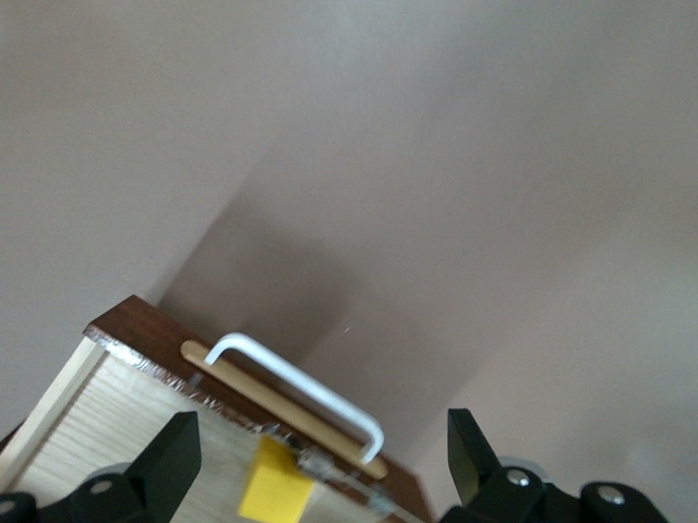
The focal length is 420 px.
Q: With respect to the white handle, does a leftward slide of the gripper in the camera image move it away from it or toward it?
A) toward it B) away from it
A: A
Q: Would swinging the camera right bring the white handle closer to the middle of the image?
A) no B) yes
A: A
